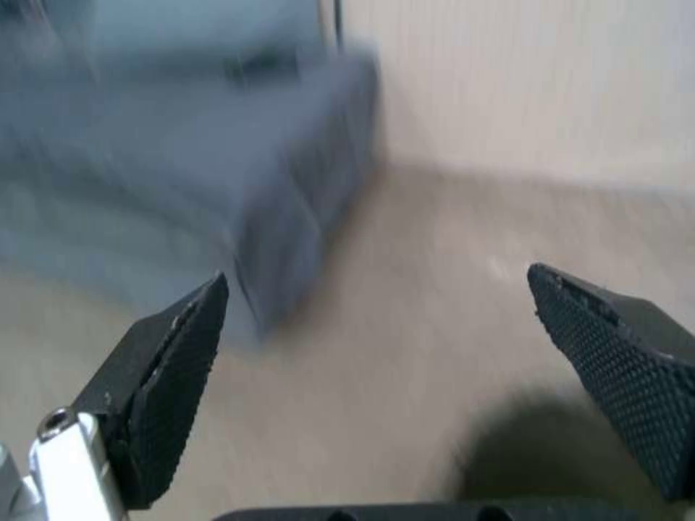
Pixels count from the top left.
Question: Next: the spot at (449, 80) or the spot at (428, 307), which is closer to the camera?
1) the spot at (449, 80) 2) the spot at (428, 307)
Answer: 2

Question: Next: the spot at (22, 143) or the spot at (522, 274), which is closer to the camera?
1) the spot at (522, 274) 2) the spot at (22, 143)
Answer: 2

Question: Next: the spot at (373, 477) or the spot at (87, 48), which is closer to the camera?
1) the spot at (373, 477) 2) the spot at (87, 48)
Answer: 1

Question: The spot at (574, 163) is less than 200 cm from camera, true?
1) No 2) Yes
Answer: 2

Question: How far apart, point to point, are the spot at (428, 307) and the spot at (574, 163)?
1) 46 cm 2) 64 cm 3) 32 cm 4) 23 cm
Answer: 2

Question: So how far is the spot at (373, 477) from the spot at (22, 143)?
1) 72 cm 2) 102 cm 3) 51 cm 4) 145 cm
Answer: 1

